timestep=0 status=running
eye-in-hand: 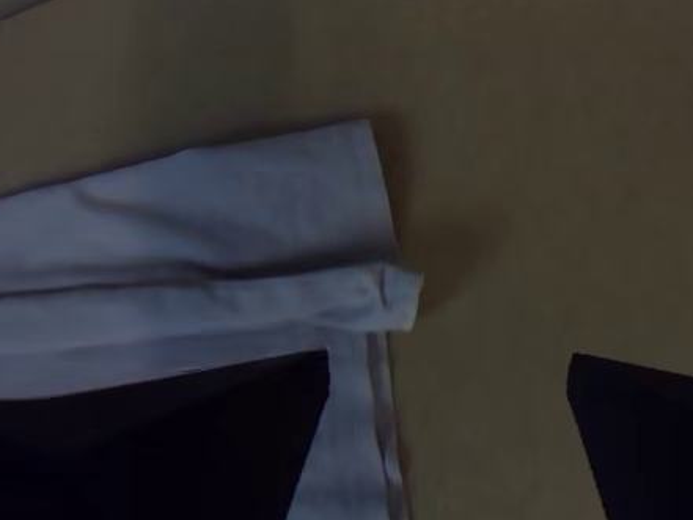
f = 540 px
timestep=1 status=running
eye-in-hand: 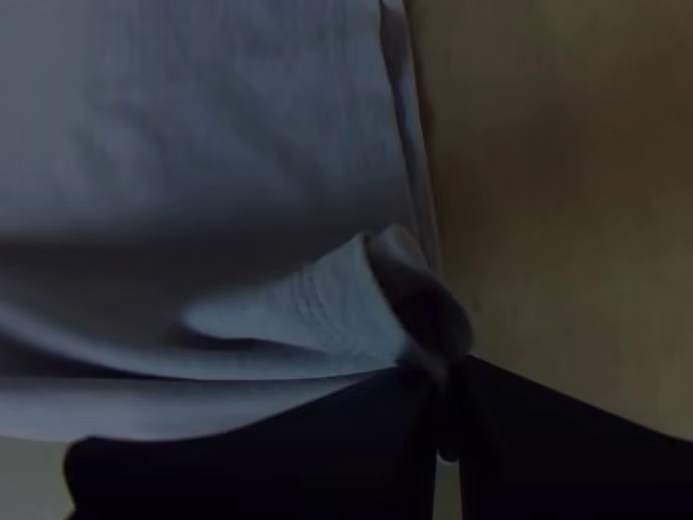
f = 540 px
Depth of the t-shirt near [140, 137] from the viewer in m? 0.190 meters, roughly.
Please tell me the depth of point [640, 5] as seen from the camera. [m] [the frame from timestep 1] It's about 0.149 meters away.
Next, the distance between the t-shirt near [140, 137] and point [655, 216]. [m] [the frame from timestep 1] About 0.184 meters apart.
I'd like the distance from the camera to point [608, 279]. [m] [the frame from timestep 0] The camera is 0.257 meters from point [608, 279].
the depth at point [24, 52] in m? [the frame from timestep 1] Approximately 0.205 meters.
